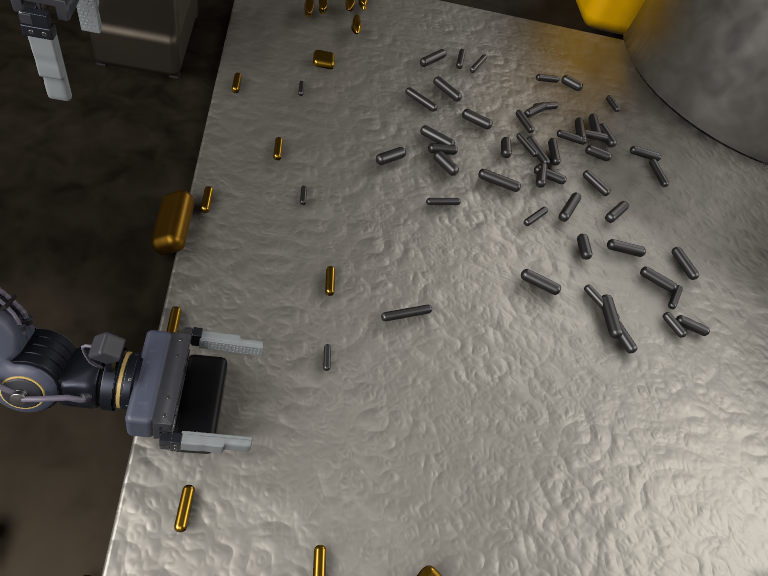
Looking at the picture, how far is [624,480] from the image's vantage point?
2.667 feet

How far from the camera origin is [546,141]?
1218 millimetres

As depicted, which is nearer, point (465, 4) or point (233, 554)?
point (233, 554)

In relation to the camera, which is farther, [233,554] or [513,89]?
[513,89]

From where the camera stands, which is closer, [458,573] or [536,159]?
[458,573]

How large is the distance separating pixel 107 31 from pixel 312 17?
0.448 meters

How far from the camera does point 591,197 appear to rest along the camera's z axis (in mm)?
1147

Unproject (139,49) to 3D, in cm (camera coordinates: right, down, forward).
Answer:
(-43.6, -42.5, 103.7)

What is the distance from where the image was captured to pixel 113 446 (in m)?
0.701

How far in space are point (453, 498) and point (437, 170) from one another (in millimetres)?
599

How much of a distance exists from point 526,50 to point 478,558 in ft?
3.819

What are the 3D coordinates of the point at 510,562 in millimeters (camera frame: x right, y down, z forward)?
(155, 337, 715)

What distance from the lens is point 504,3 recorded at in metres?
1.544

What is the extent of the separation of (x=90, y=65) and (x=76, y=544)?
2.726ft

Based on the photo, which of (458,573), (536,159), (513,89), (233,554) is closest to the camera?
(233,554)

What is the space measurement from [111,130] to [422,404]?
0.691 metres

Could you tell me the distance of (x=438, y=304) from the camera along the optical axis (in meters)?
0.914

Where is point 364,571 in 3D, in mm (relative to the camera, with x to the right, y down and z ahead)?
(-23, 327, 672)

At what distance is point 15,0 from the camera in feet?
1.690

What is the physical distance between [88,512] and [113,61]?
79.1 centimetres

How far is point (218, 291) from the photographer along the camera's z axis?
2.749 feet

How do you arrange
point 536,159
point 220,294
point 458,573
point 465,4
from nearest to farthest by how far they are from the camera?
point 458,573
point 220,294
point 536,159
point 465,4

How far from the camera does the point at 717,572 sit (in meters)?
0.767
